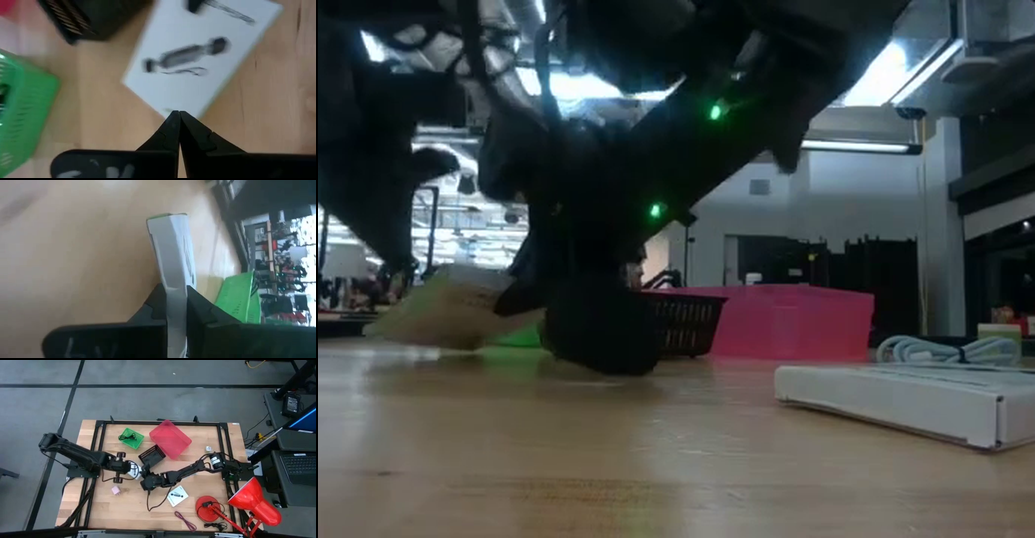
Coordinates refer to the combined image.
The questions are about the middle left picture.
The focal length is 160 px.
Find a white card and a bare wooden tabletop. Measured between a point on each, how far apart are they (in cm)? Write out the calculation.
White card: at (172, 250), depth ≈ 7.8 cm
Bare wooden tabletop: at (74, 254), depth ≈ 10.1 cm
Offset in the image plane ≈ 6.0 cm
Depth offset = 10.1 - 7.8 = 2.3 cm
Straight-line distance = √(offset in the image plane² + depth offset²) = √(6.0² + 2.3²) = 6.4 cm
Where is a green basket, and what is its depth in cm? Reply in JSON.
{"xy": [240, 297], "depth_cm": 26.8}
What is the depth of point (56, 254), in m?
0.093
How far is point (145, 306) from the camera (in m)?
0.073
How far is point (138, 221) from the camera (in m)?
0.150
